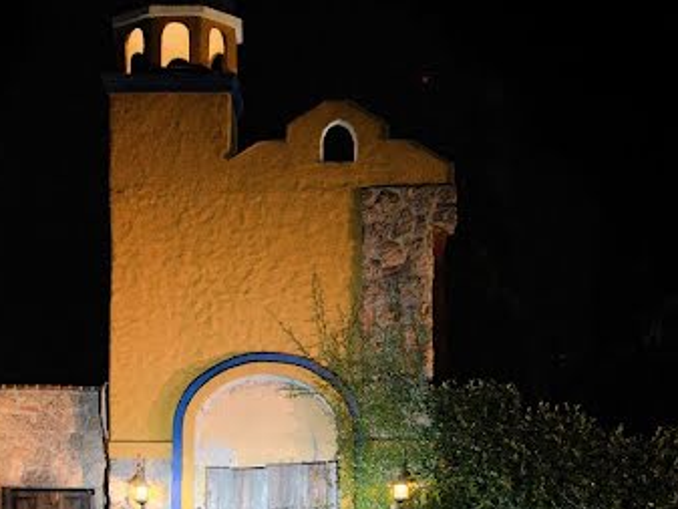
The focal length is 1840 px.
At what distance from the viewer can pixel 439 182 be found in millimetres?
17302

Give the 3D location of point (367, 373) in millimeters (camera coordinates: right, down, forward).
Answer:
(261, 1105, 17131)

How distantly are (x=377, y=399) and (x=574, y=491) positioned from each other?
89.4 inches

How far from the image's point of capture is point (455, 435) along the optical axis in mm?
16438

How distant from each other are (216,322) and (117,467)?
5.43ft

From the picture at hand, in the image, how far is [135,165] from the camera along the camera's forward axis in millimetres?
17709

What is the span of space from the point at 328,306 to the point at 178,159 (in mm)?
2049

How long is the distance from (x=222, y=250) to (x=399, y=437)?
8.07ft

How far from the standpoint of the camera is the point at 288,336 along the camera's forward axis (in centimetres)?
1740

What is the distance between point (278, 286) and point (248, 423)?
5.86 feet

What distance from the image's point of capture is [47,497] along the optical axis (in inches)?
714

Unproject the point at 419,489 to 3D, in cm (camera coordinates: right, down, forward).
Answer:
(73, 214, 1677)

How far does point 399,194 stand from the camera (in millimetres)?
17353

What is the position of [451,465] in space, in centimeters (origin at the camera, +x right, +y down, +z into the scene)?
(101, 189, 1649)

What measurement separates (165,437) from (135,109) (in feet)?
10.4

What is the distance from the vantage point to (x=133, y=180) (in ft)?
58.1

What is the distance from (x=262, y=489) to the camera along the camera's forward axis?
18.0 m

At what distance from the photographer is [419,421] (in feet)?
55.7
